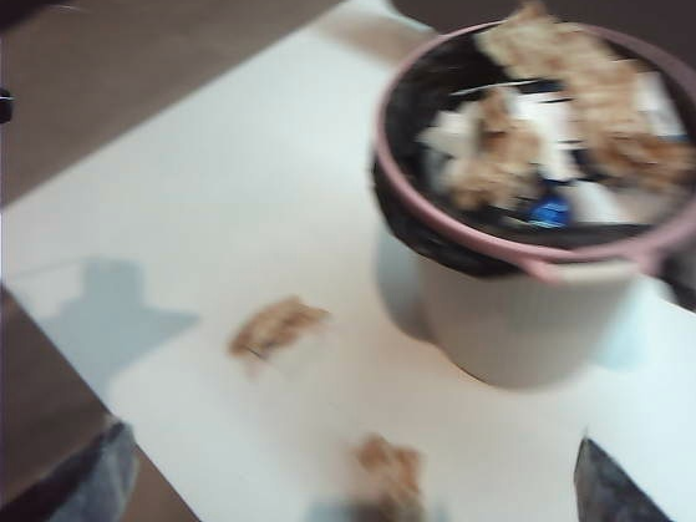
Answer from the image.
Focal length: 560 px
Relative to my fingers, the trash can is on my right.
